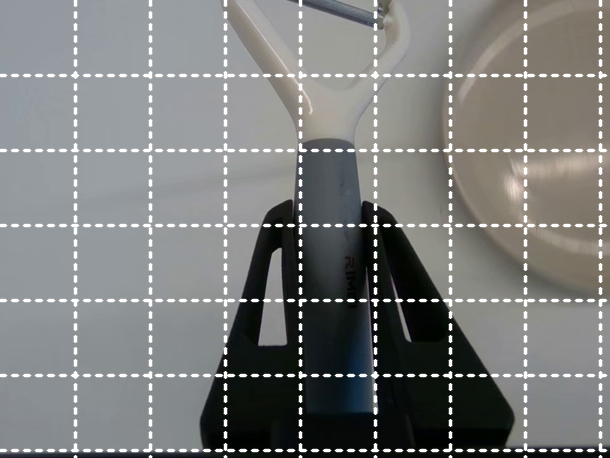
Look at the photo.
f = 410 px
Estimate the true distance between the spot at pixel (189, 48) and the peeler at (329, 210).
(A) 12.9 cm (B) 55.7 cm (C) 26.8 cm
C
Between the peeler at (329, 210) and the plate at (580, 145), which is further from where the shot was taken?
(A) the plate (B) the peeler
A
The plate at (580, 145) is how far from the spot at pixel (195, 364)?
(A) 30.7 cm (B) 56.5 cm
A
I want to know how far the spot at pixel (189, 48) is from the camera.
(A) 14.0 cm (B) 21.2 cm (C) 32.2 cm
C
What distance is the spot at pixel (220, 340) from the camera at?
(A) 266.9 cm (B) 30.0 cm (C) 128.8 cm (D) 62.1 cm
B
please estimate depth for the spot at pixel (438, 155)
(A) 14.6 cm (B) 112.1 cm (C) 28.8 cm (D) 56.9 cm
C
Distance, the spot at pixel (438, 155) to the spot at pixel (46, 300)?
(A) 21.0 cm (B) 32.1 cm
B
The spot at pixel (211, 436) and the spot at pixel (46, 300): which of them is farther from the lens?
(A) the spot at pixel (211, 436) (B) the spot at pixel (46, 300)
B
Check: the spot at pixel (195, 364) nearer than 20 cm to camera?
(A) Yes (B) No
B
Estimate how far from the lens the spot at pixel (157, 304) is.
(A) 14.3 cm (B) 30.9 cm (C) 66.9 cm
B
